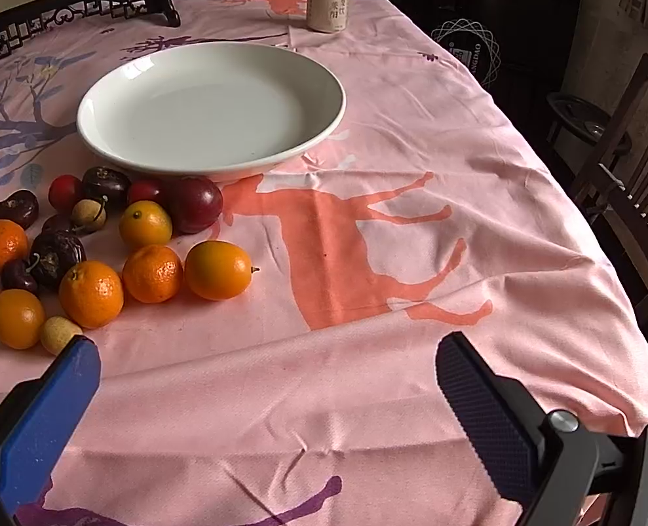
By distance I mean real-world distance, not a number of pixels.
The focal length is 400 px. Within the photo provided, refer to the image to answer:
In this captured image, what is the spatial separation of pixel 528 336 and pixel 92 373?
0.247 metres

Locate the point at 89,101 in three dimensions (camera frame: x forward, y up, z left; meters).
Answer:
(0.320, 0.155, 0.225)

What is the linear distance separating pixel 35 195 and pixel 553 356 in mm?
422

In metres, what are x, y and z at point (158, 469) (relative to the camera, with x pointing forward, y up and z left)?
(0.165, -0.102, 0.075)

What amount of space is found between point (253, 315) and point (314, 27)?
510mm

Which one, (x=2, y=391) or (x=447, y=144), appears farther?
(x=447, y=144)

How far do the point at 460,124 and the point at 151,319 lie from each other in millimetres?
349

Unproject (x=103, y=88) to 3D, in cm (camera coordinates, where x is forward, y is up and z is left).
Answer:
(34.3, 17.8, 22.5)

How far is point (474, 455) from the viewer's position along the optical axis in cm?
19.0

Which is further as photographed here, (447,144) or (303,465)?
(447,144)

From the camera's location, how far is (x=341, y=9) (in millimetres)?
535

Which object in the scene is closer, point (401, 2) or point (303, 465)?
point (303, 465)

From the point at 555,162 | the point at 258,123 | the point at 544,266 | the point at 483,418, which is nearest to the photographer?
the point at 483,418

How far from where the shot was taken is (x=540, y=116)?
1.344m

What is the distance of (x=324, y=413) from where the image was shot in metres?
0.199

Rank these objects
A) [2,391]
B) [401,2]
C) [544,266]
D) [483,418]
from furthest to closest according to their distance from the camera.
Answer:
[401,2], [544,266], [2,391], [483,418]

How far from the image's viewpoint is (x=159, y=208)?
249mm

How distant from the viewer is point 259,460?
0.576 feet

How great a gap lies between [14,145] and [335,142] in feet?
1.108

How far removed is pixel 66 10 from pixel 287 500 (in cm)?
74.9

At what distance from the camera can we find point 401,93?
0.431 meters

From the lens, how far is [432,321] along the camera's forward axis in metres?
0.232

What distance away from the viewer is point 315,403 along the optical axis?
203mm
